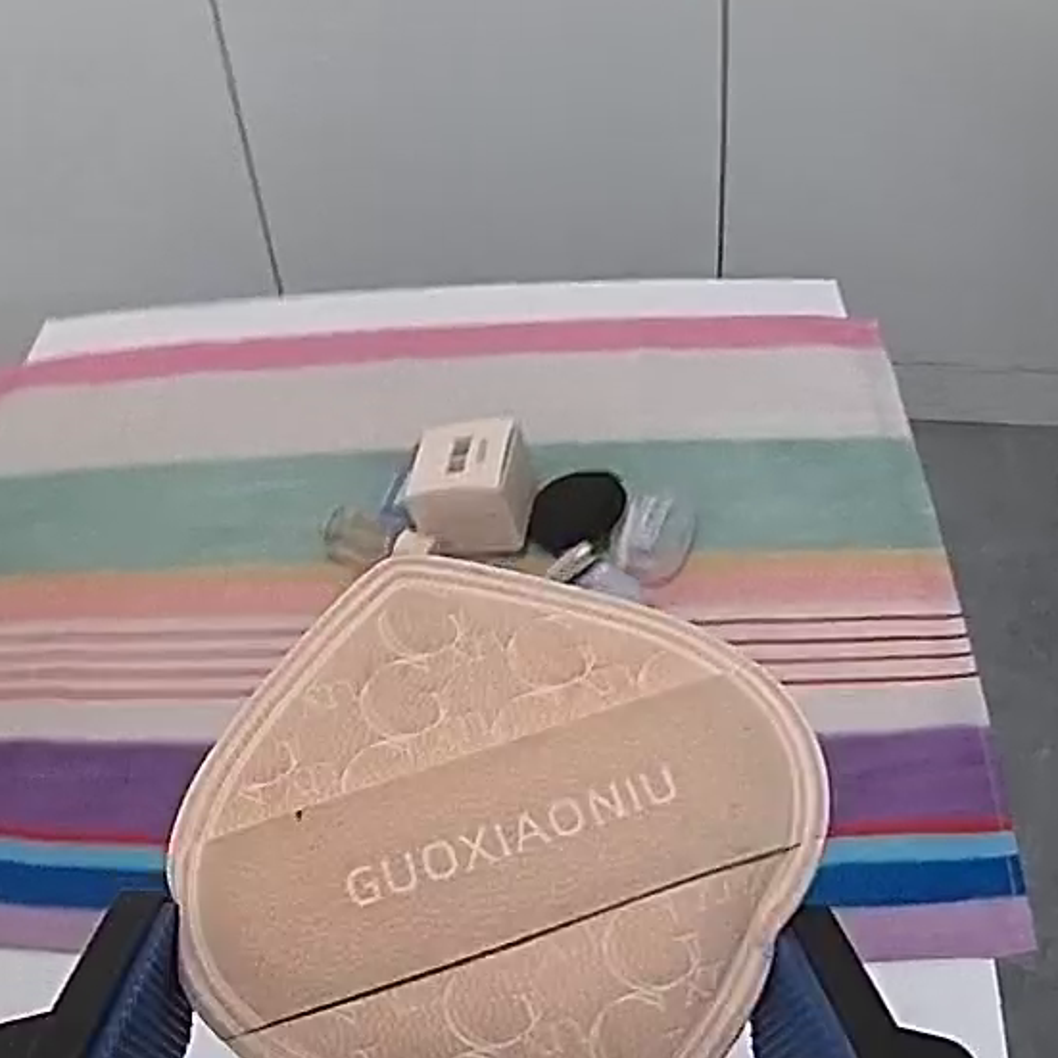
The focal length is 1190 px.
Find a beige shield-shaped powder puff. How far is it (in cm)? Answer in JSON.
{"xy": [500, 876], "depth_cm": 11.2}
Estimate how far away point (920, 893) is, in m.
0.452
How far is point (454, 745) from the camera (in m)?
0.119
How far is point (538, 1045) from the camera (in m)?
0.106
